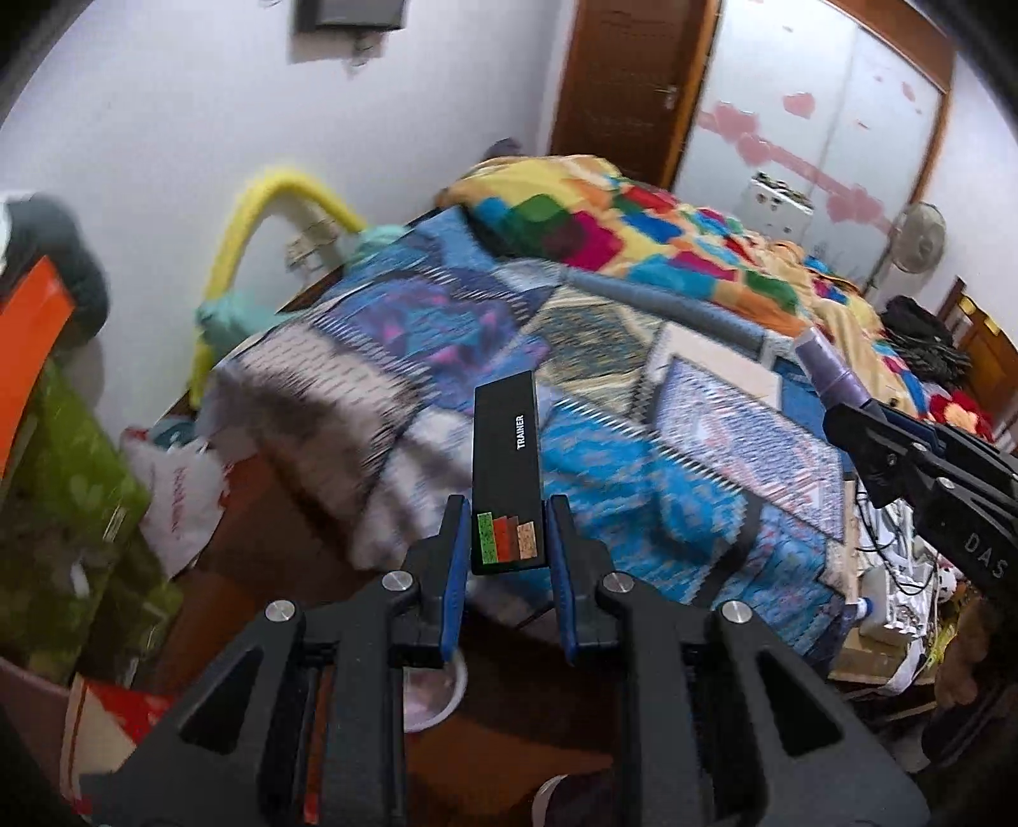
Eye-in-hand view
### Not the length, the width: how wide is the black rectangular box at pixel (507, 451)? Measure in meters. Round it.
0.02 m

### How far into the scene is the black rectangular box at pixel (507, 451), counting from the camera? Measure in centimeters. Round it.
12 cm

